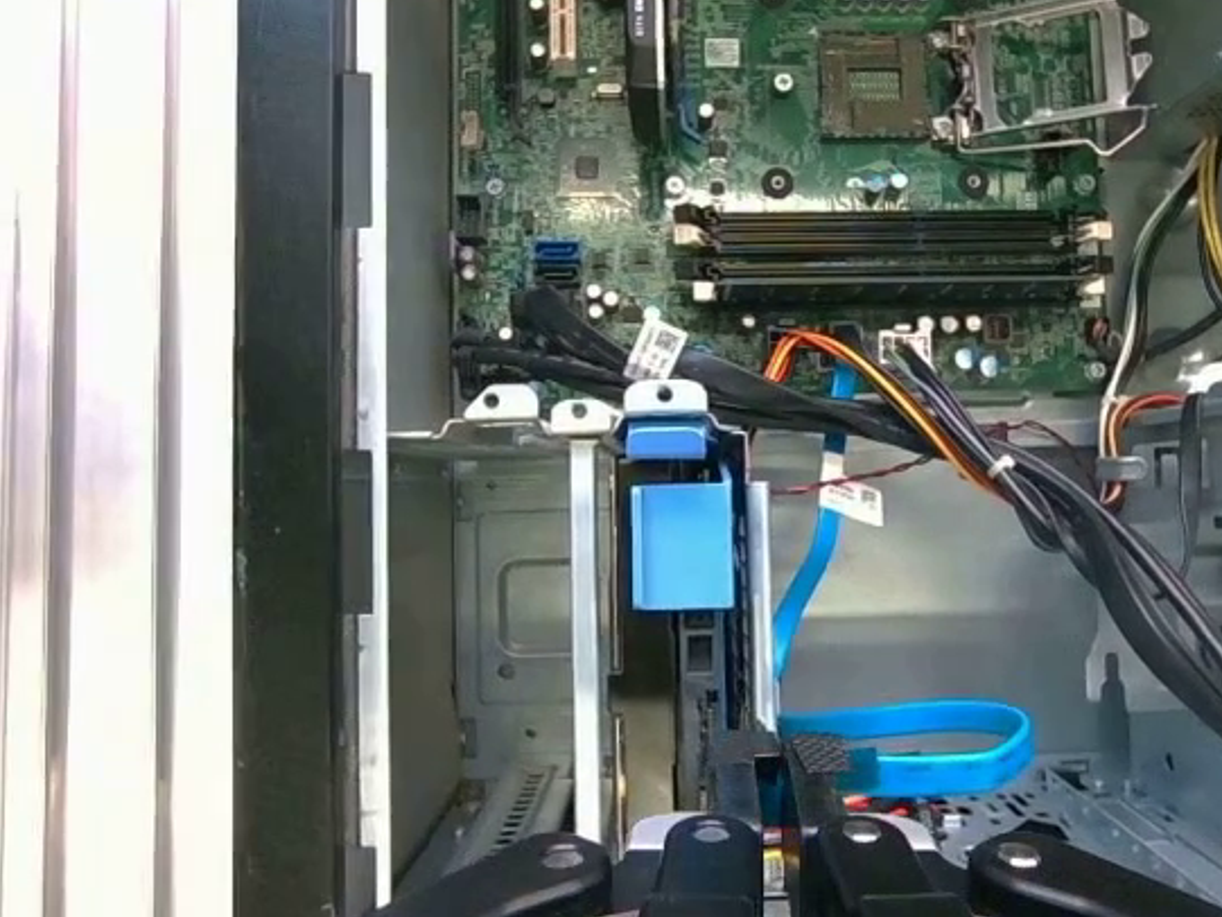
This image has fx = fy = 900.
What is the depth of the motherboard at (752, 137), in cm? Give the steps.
Real span ~ 23.0 cm
Edge pixels: (455, 137), (1071, 137)
Apparent span = 1071 - 455 = 616 px
Depth = focal length * real span / apparent span = 900 * 23.0 / 616 = 33.6 cm
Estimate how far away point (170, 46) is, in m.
0.350
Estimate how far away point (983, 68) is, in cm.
33.7
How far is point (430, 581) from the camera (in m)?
0.301
